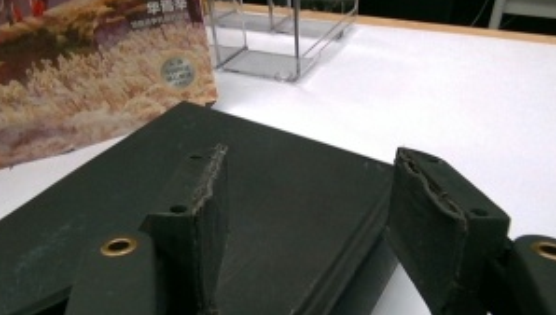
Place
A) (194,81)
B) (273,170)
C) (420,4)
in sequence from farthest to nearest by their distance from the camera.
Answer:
(420,4)
(194,81)
(273,170)

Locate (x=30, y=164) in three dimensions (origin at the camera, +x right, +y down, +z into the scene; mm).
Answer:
(-168, 5, 273)

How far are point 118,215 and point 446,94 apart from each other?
0.251 metres

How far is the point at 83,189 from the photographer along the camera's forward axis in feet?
0.621

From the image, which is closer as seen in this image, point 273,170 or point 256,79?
point 273,170

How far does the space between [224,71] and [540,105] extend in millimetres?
252

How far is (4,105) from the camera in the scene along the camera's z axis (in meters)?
0.252

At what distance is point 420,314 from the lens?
167mm

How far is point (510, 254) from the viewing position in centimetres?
7.2

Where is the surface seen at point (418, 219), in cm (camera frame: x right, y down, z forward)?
(3.2, 1.4, 9.1)

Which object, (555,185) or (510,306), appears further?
(555,185)

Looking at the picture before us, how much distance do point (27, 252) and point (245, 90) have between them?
0.213 meters

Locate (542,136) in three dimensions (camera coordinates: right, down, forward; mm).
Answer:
(170, -13, 260)

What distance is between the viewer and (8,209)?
0.237 metres

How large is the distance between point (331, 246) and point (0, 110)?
227mm

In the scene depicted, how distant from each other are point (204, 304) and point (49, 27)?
0.762 feet

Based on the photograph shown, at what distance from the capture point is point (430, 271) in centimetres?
8.6

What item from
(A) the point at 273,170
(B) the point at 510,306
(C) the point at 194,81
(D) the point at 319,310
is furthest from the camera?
(C) the point at 194,81

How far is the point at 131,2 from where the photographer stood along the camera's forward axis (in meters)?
0.257

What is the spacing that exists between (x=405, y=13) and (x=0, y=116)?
162.9 cm

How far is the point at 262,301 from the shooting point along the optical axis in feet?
0.441

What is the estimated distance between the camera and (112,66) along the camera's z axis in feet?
0.887

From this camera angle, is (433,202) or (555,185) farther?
(555,185)
